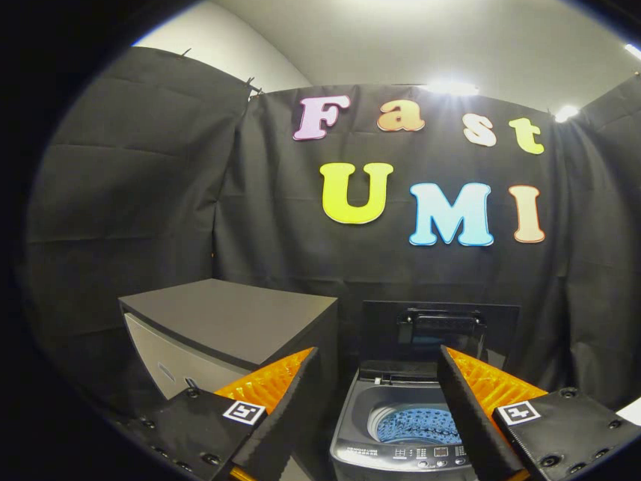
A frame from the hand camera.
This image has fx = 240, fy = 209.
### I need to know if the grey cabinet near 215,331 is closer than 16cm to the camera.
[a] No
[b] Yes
[a] No

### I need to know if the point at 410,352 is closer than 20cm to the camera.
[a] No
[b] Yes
[a] No

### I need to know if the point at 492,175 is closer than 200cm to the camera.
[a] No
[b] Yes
[b] Yes

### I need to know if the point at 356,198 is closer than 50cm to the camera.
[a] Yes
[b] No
[b] No

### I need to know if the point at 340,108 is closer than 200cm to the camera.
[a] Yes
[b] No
[a] Yes

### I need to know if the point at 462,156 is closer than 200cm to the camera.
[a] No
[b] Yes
[b] Yes

